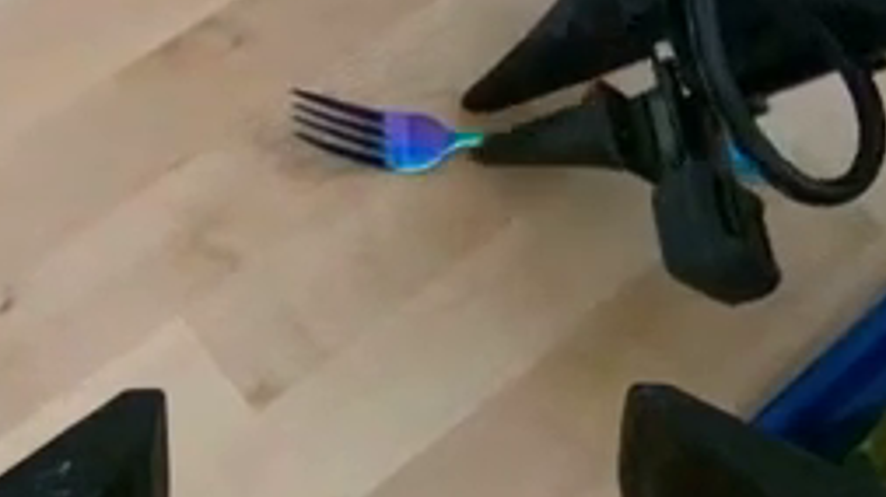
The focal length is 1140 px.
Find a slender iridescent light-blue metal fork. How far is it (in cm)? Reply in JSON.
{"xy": [393, 141], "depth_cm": 44.5}
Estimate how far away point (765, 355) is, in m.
0.434
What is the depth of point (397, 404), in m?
0.414
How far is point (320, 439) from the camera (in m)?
0.407
